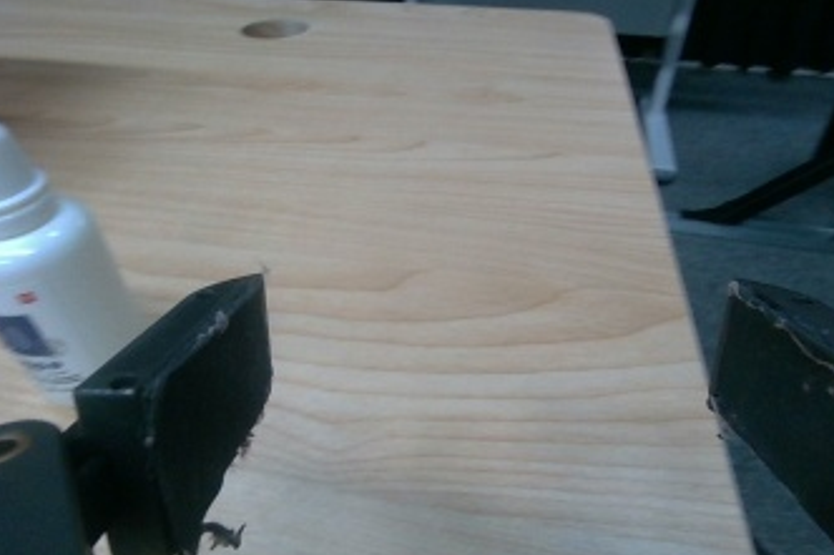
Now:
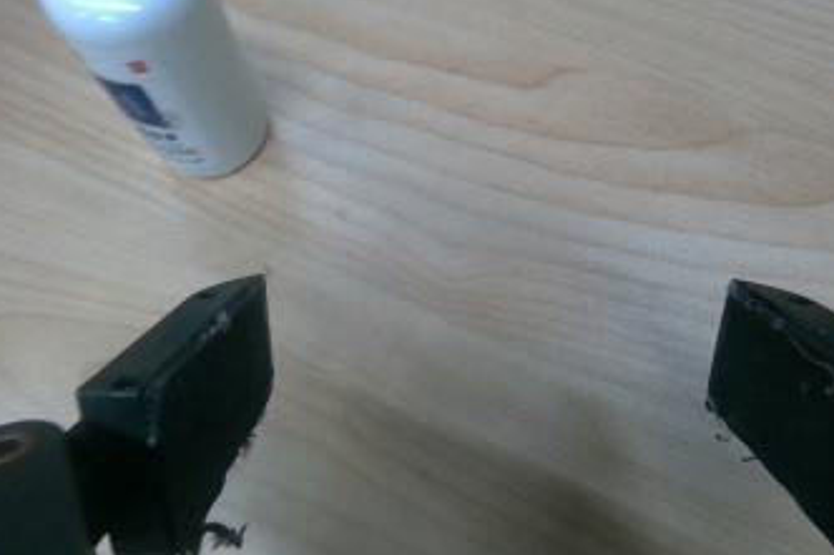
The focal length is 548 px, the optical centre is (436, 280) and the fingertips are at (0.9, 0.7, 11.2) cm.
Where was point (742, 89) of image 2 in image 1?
[555, 263]
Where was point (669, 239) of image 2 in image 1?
[526, 380]
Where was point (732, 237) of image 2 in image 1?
[577, 369]
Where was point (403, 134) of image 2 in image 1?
[281, 340]
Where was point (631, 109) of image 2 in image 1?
[473, 290]
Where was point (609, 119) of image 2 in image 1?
[456, 300]
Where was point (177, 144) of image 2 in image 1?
[60, 372]
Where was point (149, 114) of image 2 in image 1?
[34, 344]
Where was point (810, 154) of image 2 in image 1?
[620, 298]
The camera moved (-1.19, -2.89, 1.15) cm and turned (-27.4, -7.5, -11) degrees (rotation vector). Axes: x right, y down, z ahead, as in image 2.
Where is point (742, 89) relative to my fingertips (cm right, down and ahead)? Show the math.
Same point in image 1: (555, 263)
Lens distortion: small
Corrected for the turn = (555, 263) rotated by (27.4, 7.5, 11) degrees = (685, 6)
Parallax in y = 6 - 89 = -83 px
Pixels from centre = 6 - 280 = -274 px
Depth = (focal length * move down - pixels from centre * move ahead) / parallax = (548 * (-2.89) - (-274) * 1.15) / (-83) = (-1583.72 - (-315.1)) / (-83) = -1268.62 / (-83) = 15.3 cm
Right of the camera ≈ 8.7 cm
Down from the camera ≈ -5.4 cm
From the fingertips = (right, down, depth) - fingertips = (8.7, -5.4, 15.3) - (0.9, 0.7, 11.2) = (7.8, -6.1, 4.1) cm
Between the fingers? no
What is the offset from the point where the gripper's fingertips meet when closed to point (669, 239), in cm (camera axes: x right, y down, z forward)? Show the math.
Same point in image 1: (526, 380)
Lens distortion: small
Corrected for the turn = (526, 380) rotated by (27.4, 7.5, 11) degrees = (610, 136)
Parallax in y = 136 - 239 = -103 px
Pixels from centre = 136 - 280 = -144 px
Depth = (focal length * move down - pixels from centre * move ahead) / parallax = (548 * (-2.89) - (-144) * 1.15) / (-103) = (-1583.72 - (-165.6)) / (-103) = -1418.12 / (-103) = 13.8 cm
Right of the camera = (x - centre x) * depth / focal length = (669 - 436) * 13.8 / 548 = 5.9 cm
Down from the camera = (y - centre y) * depth / focal length = (239 - 280) * 13.8 / 548 = -1.0 cm
From the fingertips = (right, down, depth) - fingertips = (5.9, -1.0, 13.8) - (0.9, 0.7, 11.2) = (5.0, -1.7, 2.6) cm
Between the fingers? no
